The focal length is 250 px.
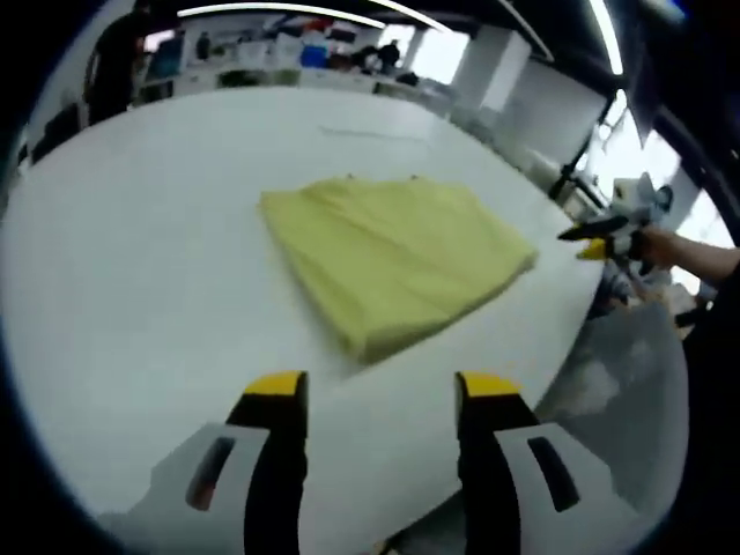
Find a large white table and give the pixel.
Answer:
(139, 254)

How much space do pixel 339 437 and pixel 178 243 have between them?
22.2cm

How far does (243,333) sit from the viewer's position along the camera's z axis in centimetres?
15.5

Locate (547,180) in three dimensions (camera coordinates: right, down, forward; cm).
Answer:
(154.5, -83.8, 176.3)

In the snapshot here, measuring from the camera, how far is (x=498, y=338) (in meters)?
0.225

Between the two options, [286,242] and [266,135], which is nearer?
[286,242]

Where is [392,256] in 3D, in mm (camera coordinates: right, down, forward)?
(13, -16, 247)

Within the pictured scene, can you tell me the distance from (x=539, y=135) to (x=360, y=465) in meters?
5.147

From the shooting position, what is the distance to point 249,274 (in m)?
0.188

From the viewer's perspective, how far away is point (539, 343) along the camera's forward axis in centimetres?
23.8

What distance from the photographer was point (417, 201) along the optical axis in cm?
33.5

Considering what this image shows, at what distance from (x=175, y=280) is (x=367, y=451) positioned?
201mm

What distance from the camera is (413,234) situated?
0.282m

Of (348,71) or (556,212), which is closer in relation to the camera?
(556,212)

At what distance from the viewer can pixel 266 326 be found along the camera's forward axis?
16.5 cm

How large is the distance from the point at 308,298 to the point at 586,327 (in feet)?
1.394

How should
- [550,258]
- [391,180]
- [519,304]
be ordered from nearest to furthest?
[519,304]
[391,180]
[550,258]

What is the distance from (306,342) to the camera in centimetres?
16.8
